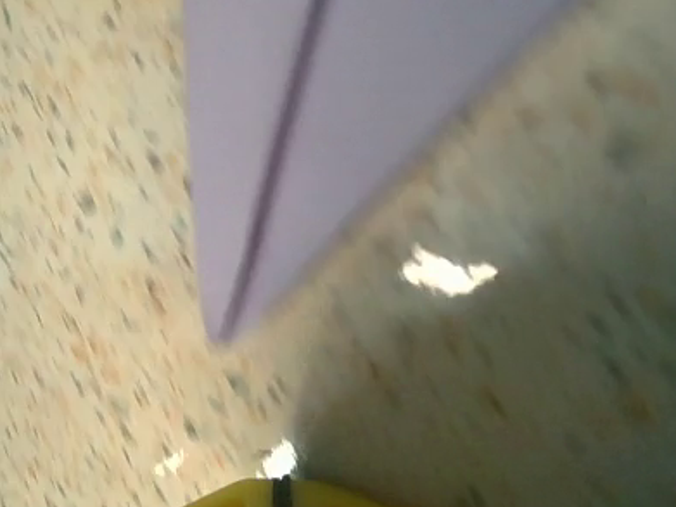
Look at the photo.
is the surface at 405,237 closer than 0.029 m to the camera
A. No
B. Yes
A
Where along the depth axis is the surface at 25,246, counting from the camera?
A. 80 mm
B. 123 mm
B
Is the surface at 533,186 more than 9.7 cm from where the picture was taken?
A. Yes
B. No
B
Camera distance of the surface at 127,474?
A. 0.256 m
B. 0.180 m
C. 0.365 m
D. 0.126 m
D
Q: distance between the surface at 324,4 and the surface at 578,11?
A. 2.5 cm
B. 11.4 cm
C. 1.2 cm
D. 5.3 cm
A
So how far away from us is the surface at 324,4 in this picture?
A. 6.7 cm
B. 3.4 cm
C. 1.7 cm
A
